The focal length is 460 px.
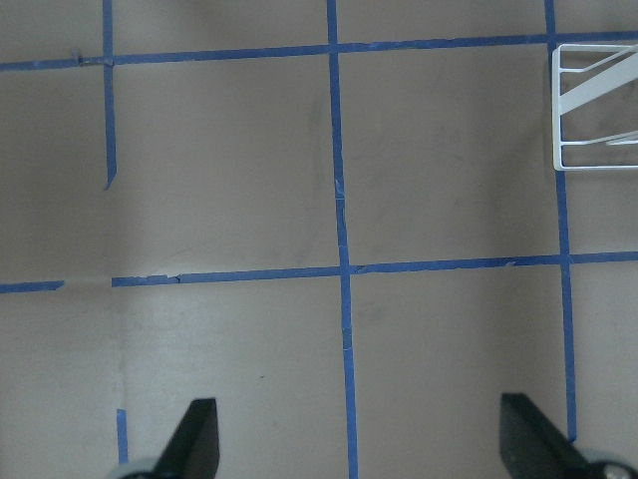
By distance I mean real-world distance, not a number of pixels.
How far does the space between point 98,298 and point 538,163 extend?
497 mm

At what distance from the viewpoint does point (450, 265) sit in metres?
0.497

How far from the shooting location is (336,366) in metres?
0.496

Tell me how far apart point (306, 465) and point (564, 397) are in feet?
0.946

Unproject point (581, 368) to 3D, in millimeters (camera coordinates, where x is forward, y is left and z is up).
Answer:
(497, -278, -143)

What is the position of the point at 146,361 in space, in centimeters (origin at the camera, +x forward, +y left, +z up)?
(49.5, 19.2, -13.4)

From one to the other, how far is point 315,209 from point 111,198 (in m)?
0.220

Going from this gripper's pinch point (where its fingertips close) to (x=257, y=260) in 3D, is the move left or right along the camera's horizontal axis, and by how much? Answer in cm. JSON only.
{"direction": "left", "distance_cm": 8.3}

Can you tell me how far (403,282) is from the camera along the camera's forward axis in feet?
1.630

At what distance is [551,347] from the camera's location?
49.7 cm

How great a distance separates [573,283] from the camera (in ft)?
1.632

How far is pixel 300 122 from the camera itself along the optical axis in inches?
19.57

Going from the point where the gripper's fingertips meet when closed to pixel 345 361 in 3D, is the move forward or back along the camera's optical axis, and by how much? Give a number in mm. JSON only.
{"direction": "forward", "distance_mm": 337}

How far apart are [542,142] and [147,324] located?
47.0 centimetres

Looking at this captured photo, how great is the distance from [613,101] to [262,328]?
0.453 metres

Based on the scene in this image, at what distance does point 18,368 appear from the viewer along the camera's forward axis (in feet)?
1.621

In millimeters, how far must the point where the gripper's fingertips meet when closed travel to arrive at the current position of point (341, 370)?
347

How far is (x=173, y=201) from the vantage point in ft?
1.627

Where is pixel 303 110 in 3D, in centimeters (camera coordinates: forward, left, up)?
(49.7, 2.3, 13.6)

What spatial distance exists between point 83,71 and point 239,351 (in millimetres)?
346

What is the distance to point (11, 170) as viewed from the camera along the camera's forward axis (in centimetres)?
49.5

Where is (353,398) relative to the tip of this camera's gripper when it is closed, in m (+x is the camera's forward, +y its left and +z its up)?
(0.336, -0.020, -0.114)
